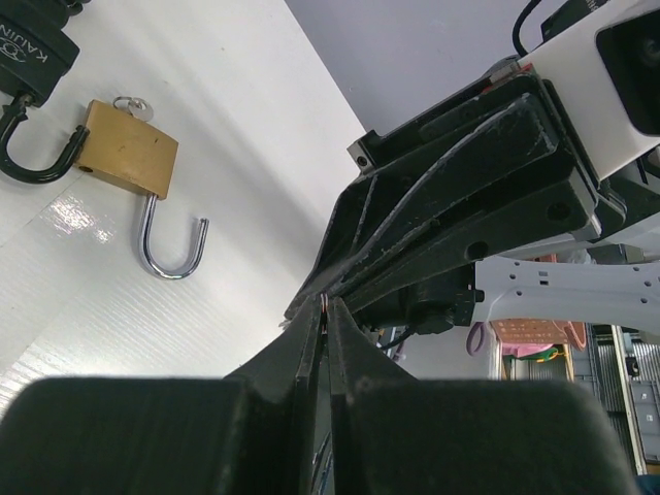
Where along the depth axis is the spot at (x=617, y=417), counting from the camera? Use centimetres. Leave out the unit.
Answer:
327
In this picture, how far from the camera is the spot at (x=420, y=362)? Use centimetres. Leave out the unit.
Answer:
62
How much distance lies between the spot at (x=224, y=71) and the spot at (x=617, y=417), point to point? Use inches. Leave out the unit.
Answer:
160
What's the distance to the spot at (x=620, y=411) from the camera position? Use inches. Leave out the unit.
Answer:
129
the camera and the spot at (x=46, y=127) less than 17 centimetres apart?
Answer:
No.
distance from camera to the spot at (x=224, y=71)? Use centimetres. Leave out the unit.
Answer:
41
